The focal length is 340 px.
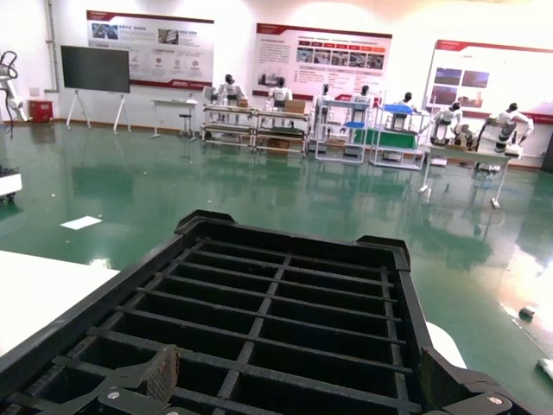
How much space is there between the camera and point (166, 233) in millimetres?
2627

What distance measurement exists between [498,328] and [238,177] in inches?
127.61

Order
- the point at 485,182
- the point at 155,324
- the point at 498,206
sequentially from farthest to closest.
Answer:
1. the point at 485,182
2. the point at 498,206
3. the point at 155,324

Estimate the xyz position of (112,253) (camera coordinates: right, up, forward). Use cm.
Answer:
(-109.7, -29.2, 223.4)

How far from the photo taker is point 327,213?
132.69 inches

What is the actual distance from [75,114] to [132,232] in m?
5.341

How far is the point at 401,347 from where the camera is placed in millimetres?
334

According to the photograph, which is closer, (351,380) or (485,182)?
(351,380)

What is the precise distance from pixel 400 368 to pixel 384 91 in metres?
6.384

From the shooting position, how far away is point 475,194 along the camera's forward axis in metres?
4.765

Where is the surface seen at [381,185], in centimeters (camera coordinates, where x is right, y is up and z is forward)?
(144.3, 34.0, 473.9)

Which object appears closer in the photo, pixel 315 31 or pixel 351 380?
pixel 351 380

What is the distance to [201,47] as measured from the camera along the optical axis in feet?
20.253

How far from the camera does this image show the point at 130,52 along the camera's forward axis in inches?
246.85

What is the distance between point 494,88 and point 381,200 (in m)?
3.511

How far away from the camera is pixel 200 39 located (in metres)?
6.141

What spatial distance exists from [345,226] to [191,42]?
4.969m

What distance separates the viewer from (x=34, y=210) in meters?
2.800

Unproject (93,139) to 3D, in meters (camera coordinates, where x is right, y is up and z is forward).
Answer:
(-3.214, 1.221, 5.856)

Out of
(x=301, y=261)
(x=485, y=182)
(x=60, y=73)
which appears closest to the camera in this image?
(x=301, y=261)

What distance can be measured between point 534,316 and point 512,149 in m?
3.014

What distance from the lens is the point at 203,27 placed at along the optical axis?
6.085 m
